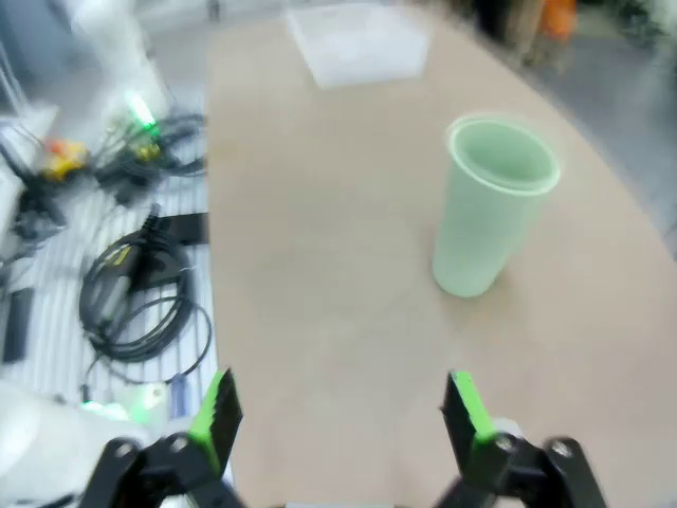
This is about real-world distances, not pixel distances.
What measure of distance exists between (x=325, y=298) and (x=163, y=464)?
0.975ft

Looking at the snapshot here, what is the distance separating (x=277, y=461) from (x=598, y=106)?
2.850 m

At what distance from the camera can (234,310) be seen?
1.228 ft

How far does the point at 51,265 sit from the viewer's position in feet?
1.956

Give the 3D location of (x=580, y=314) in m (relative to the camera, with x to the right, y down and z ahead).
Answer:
(0.255, 0.049, 0.354)

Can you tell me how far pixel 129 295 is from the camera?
0.554 metres

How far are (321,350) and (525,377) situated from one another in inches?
7.65

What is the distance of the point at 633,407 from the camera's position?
0.292 meters

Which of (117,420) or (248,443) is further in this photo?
(117,420)

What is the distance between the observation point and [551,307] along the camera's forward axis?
361 mm

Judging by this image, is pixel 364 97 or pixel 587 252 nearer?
pixel 587 252

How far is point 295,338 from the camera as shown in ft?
1.171

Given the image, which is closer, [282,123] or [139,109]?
[282,123]

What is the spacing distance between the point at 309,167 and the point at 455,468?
0.387 metres

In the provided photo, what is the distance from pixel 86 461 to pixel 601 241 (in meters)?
0.628

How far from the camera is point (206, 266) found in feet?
1.895

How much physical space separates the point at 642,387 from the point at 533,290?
0.551 ft

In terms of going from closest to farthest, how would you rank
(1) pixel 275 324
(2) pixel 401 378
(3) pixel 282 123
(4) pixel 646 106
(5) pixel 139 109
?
(2) pixel 401 378 < (1) pixel 275 324 < (3) pixel 282 123 < (5) pixel 139 109 < (4) pixel 646 106

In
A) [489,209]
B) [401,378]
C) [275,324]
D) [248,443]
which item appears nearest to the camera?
[489,209]

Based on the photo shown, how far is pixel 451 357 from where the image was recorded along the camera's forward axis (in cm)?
33.9

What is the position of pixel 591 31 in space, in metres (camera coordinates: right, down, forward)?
(2.730, -2.580, 2.963)

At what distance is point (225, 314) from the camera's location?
372 millimetres

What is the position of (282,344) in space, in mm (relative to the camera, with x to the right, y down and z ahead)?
(-54, 71, 353)
